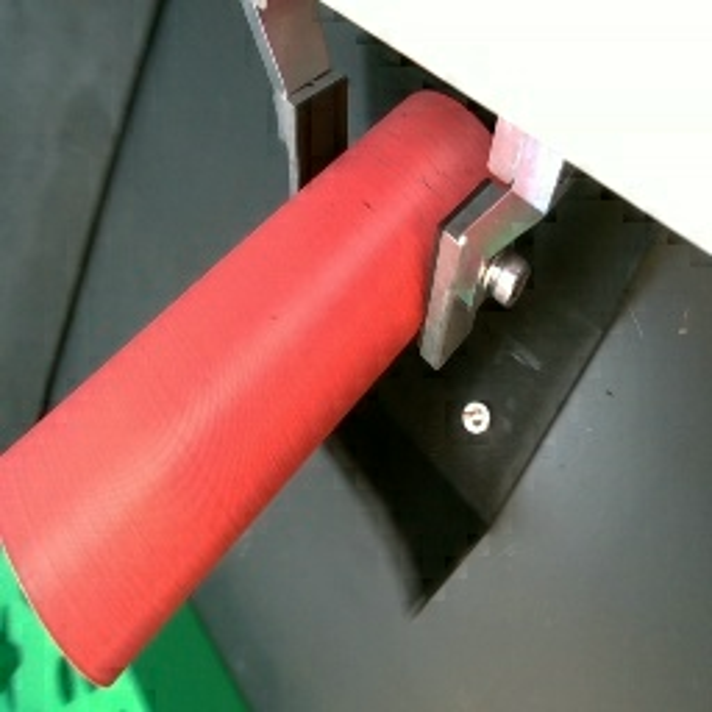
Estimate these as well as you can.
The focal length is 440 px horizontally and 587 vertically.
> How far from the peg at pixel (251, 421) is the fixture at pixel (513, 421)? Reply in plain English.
The distance of the fixture at pixel (513, 421) from the peg at pixel (251, 421) is about 107 millimeters.
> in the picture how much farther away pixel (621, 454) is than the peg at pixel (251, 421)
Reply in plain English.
The distance from the camera to pixel (621, 454) exceeds that to the peg at pixel (251, 421) by 46 millimeters.
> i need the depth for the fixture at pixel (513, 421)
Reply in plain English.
From where the picture was taken, the fixture at pixel (513, 421) is about 170 millimeters away.
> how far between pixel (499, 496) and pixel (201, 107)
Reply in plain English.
Measured point to point, pixel (499, 496) and pixel (201, 107) are 254 millimeters apart.
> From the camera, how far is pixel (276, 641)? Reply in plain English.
The range from the camera to pixel (276, 641) is 241 millimeters.
